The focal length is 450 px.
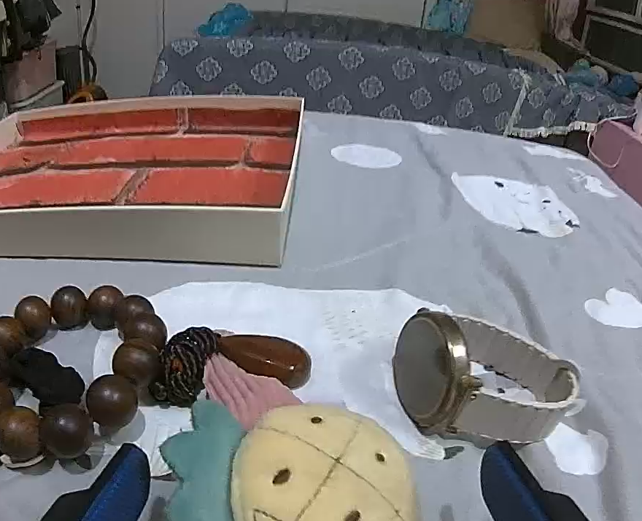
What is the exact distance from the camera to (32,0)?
5.873ft

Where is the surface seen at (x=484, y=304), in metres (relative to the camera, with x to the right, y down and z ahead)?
(0.088, 0.022, 0.229)

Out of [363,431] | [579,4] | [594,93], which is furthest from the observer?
[579,4]

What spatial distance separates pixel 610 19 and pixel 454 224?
11.079 feet

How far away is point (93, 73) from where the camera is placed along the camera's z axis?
286.3cm

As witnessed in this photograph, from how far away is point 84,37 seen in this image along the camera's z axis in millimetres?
2607

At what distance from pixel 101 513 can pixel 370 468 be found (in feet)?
0.219

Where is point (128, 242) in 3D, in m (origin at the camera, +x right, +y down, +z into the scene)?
(-0.106, -0.012, 0.233)

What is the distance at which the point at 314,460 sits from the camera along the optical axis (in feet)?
0.337

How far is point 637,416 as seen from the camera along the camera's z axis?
169 mm

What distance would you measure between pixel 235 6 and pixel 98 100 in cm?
113.4

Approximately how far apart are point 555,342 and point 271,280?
15.3cm

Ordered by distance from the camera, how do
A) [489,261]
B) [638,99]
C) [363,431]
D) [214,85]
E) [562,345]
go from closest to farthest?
[363,431], [562,345], [489,261], [214,85], [638,99]

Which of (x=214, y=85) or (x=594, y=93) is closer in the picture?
(x=214, y=85)

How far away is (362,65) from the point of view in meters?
1.406

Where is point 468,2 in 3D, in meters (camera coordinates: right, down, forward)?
(1.131, -2.055, 2.974)

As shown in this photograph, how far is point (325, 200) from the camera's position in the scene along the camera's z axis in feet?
1.025

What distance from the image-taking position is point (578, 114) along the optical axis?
4.960ft

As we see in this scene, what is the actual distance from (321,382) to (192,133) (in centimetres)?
31.9

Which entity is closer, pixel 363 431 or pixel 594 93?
pixel 363 431

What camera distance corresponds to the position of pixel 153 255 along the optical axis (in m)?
0.239

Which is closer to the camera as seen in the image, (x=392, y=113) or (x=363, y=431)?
(x=363, y=431)

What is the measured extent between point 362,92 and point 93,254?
136.8cm
